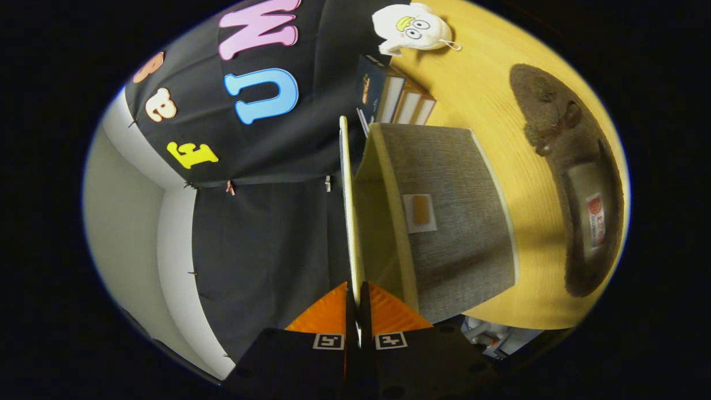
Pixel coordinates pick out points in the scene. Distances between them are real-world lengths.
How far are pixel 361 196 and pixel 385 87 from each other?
0.819 ft

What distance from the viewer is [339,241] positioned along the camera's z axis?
106.9 cm

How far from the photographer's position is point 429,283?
15.0cm

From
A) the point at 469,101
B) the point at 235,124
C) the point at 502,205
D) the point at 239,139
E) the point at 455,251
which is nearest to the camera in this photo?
the point at 455,251

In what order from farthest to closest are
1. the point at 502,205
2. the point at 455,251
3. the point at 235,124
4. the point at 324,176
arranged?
the point at 324,176, the point at 235,124, the point at 502,205, the point at 455,251

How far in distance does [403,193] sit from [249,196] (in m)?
1.289

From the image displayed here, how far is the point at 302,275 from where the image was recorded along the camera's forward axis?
38.56 inches

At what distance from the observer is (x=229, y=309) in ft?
2.743

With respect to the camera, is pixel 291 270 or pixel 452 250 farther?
pixel 291 270

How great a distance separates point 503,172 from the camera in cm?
19.9

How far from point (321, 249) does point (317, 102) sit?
35.20 inches

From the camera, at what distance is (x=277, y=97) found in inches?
26.93

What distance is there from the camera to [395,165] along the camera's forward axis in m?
0.193

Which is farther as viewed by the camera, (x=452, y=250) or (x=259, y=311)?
(x=259, y=311)

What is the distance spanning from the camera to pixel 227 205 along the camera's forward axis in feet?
3.810

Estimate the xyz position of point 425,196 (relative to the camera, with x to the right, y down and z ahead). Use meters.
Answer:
(0.071, -0.005, 0.183)

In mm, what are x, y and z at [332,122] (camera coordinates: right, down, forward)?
(-116, -446, 863)

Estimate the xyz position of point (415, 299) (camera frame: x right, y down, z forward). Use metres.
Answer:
(0.054, 0.103, 0.143)

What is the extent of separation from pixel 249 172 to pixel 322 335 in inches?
54.23

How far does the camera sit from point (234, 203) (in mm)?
1171

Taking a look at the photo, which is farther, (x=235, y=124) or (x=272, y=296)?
(x=272, y=296)

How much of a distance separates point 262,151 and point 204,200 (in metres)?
0.757

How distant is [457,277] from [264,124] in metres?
1.034
